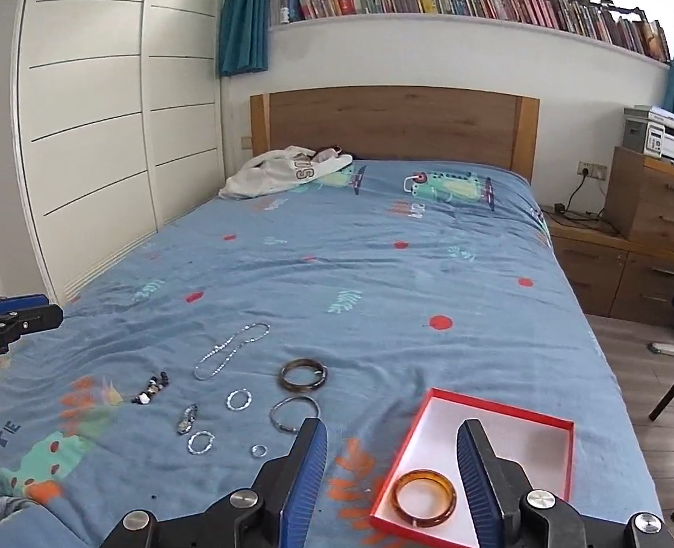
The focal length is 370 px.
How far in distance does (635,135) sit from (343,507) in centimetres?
197.0

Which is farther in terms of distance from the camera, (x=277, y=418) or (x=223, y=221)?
(x=223, y=221)

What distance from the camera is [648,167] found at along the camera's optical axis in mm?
1168

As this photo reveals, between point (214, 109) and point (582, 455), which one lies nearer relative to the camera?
point (582, 455)

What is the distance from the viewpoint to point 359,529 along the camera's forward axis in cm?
33.4

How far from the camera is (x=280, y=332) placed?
67.4 cm

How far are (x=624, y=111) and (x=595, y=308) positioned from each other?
110.0 cm

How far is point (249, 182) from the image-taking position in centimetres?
171.0

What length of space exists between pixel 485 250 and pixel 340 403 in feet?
2.293

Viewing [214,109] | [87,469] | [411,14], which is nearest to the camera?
[87,469]

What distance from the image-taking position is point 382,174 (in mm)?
1594

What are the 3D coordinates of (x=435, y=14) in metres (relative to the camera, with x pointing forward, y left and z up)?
(1.551, -0.435, 1.386)

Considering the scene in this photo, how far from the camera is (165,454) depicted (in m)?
0.442

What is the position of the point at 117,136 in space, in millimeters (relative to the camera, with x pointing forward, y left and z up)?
(1400, 1011, 656)

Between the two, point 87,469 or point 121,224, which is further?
point 121,224

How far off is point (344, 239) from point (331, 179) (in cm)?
64.0

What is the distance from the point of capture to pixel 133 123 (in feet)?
4.848

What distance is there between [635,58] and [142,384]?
239.4cm

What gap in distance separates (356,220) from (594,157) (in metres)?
1.395

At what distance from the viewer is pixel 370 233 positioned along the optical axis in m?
1.122

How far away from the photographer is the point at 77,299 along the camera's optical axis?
951 mm

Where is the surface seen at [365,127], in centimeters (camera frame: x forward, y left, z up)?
(187.9, -13.1, 78.6)

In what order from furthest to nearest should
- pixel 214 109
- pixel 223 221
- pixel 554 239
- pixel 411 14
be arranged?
pixel 214 109 → pixel 411 14 → pixel 554 239 → pixel 223 221
